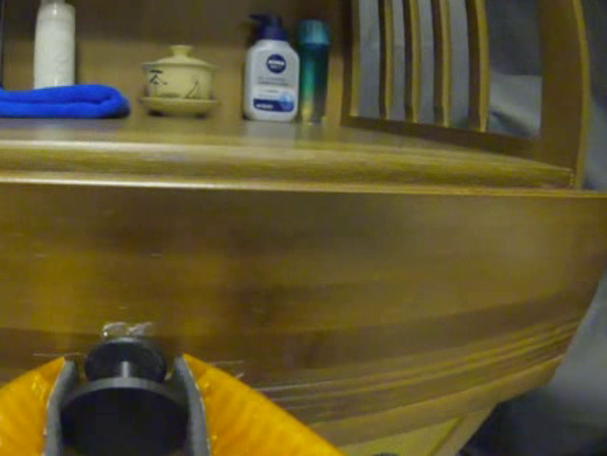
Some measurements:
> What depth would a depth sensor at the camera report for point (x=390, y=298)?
around 183 mm
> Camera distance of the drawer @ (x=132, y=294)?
around 142 mm
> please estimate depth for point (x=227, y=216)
around 146 mm
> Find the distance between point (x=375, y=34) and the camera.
around 473 mm
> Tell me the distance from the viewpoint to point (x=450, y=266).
around 191 mm
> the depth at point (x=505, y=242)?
around 202 mm
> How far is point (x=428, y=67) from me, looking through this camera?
around 406 mm
